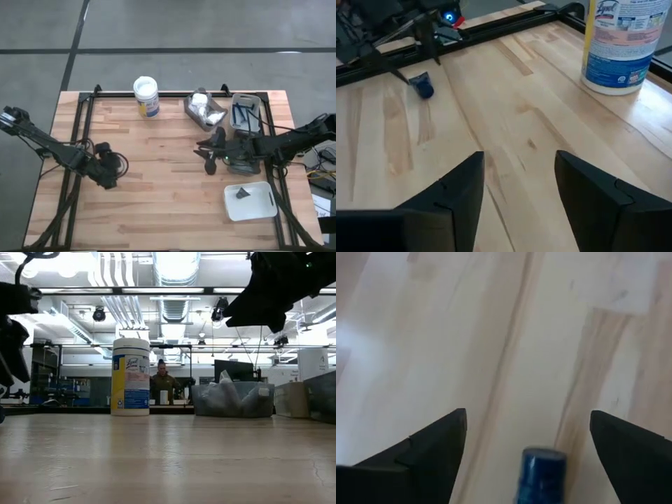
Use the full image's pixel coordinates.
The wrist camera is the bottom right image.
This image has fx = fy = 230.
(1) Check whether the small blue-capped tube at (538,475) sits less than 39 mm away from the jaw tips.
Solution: No.
